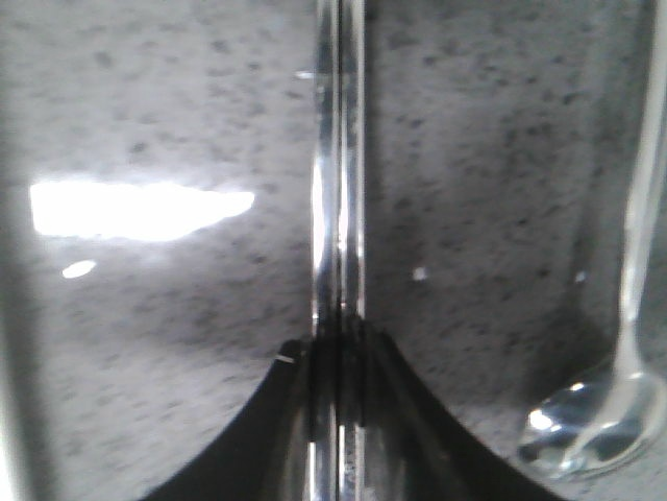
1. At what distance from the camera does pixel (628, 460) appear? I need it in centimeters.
14.4 centimeters
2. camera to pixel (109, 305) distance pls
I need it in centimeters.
12.5 centimeters
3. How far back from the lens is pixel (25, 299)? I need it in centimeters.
12.4 centimeters
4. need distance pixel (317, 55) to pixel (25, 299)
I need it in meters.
0.089 meters
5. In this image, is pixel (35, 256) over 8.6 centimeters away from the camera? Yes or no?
yes
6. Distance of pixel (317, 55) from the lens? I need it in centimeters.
11.1 centimeters
